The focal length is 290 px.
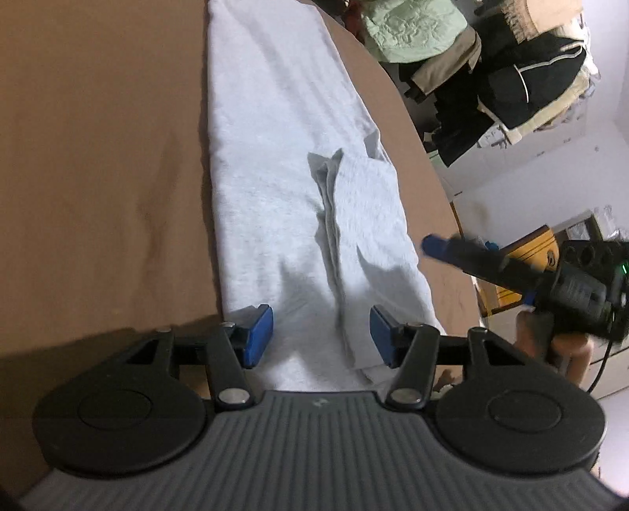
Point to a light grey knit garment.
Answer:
(275, 157)

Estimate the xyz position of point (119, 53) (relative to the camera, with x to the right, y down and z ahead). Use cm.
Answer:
(-14.1, -14.3, 13.7)

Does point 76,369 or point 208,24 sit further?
point 208,24

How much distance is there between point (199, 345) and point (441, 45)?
4.606ft

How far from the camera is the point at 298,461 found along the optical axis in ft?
0.149

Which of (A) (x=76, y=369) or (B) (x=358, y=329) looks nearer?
(A) (x=76, y=369)

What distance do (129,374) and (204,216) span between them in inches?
4.41

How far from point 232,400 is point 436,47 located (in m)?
1.405

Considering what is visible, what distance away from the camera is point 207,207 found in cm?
16.3

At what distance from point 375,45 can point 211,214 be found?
1227 mm

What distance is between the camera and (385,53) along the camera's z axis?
3.298 feet

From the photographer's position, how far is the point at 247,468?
0.140 feet

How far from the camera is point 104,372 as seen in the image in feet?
0.198

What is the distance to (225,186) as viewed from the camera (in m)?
0.167

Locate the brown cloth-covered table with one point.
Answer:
[98, 176]

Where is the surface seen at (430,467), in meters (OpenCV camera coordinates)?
(0.022, 0.041, 0.041)

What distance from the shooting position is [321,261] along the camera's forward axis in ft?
0.645

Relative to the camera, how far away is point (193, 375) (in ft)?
0.393

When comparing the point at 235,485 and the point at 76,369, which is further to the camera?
the point at 76,369
